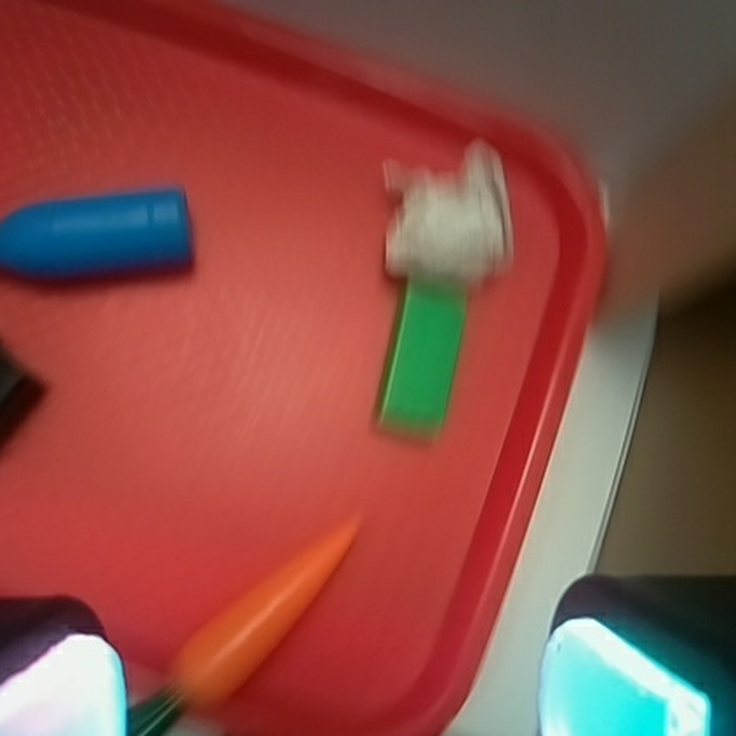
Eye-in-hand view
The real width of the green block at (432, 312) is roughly 3.1 cm.
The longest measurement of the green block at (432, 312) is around 6.9 cm.
